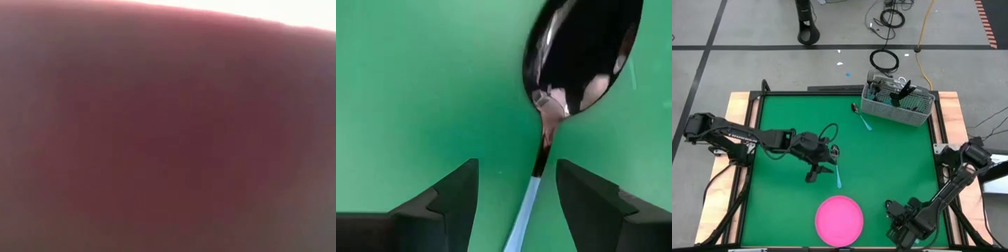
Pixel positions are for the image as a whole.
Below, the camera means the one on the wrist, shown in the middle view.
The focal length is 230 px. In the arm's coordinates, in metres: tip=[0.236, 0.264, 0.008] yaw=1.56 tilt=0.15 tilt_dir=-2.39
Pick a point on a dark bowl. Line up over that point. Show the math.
Dark bowl: at (584, 48)
Going straight down, the gripper lands at: (518, 160)
Error right in the picture ≈ 0.025 m
Error up in the picture ≈ 0.053 m
Picture right, in the arm's axes = (cos(yaw), sin(yaw)) = (cos(1.56), sin(1.56)) = (0.011, 1.000)
Picture up, in the arm's axes = (-sin(yaw), cos(yaw)) = (-1.000, 0.011)
Move = error right · picture right + error up · picture up = 0.025 · (0.011, 1.000) + 0.053 · (-1.000, 0.011) = (-0.053, 0.026) m
New position = tip + move = (0.236, 0.264) + (-0.053, 0.026) = (0.183, 0.290) m
Length of the move = √((-0.053)² + 0.026²) = 0.059 m
Lined up before moving (within 0.02 m)? 0.059 ≥ 0.02, so no
